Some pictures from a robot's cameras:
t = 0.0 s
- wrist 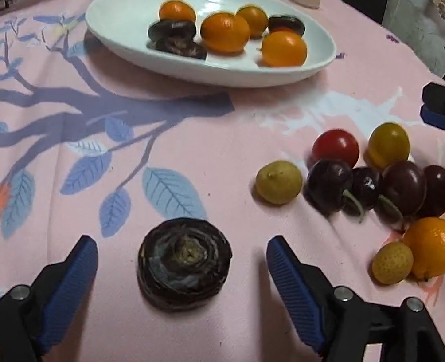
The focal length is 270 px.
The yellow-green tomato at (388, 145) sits 6.8 inches from the camera.
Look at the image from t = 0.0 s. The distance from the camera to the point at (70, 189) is 5.3 inches.
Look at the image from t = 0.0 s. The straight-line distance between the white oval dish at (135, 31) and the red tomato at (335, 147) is 8.6 inches.
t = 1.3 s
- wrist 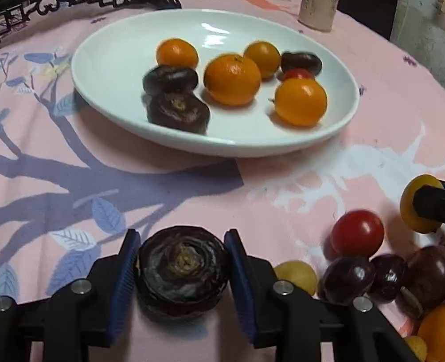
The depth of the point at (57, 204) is 5.6 inches.
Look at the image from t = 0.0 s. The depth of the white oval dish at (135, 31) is 9.3 inches.
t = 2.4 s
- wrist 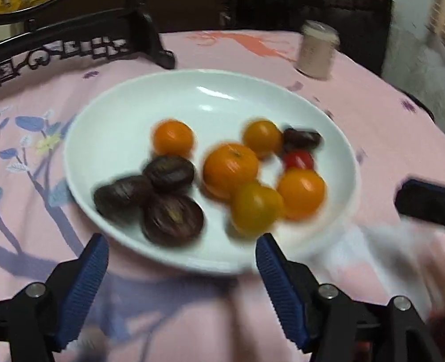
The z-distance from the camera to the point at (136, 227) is 6.6 inches.
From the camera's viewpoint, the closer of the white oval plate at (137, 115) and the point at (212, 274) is the point at (212, 274).
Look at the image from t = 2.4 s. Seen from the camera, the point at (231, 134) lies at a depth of 11.0 inches.
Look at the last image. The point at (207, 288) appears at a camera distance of 6.6 inches.
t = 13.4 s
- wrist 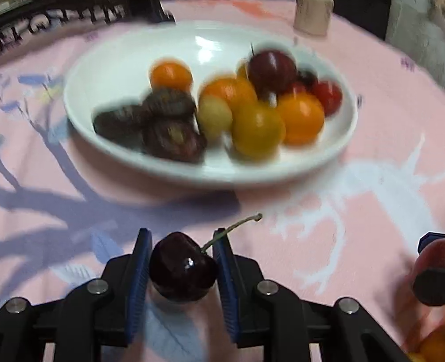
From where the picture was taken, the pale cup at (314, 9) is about 14.8 inches away.
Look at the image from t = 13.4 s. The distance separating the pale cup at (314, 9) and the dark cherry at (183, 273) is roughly 18.0 inches.
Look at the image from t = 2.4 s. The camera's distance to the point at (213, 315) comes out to 6.1 inches.
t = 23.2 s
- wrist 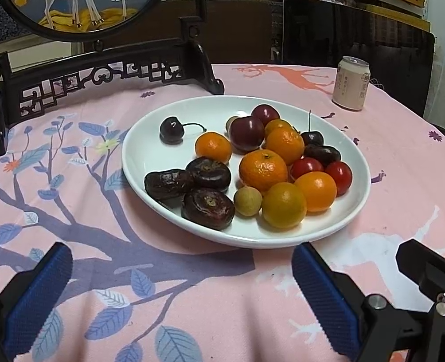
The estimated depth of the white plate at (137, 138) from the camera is 11.0 inches.
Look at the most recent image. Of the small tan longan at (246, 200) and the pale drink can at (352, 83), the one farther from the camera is the pale drink can.
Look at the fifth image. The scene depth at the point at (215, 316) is 6.7 inches.
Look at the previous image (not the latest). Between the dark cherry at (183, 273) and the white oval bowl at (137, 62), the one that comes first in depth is the dark cherry.
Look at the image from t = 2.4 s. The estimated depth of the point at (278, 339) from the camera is 5.9 inches.
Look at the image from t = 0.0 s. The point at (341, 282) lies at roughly 5.2 inches from the camera.
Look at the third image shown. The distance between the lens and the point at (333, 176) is 9.2 inches.
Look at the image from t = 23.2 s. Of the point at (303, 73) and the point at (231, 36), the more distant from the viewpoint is the point at (231, 36).
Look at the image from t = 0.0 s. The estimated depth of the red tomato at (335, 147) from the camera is 6.3 inches.
